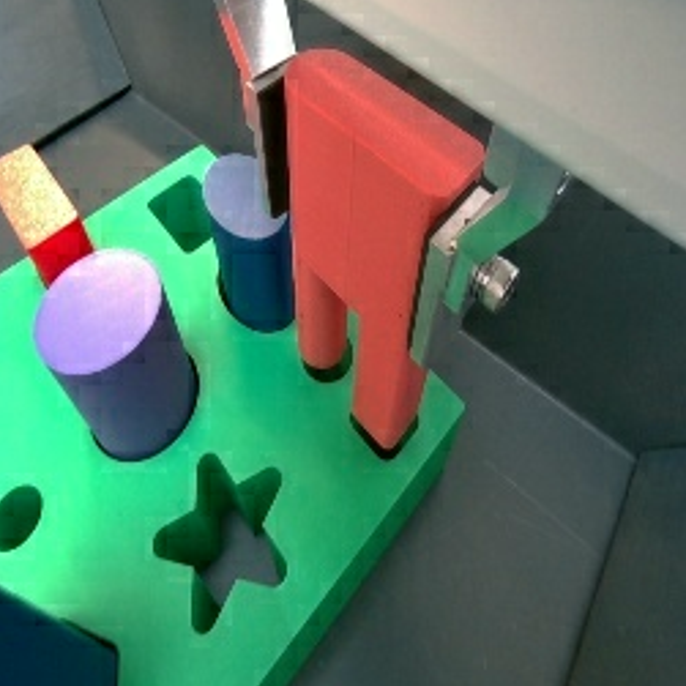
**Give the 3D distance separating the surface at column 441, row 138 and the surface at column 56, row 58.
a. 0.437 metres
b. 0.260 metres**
a.

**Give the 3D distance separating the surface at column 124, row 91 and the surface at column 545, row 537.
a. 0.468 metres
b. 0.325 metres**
a.

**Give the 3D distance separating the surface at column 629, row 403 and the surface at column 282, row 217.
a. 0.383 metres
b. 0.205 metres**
b.

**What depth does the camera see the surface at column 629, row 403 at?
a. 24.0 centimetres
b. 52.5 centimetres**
a.

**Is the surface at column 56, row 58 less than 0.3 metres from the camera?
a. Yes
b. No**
b.

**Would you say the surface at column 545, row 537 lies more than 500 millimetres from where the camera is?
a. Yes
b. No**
b.

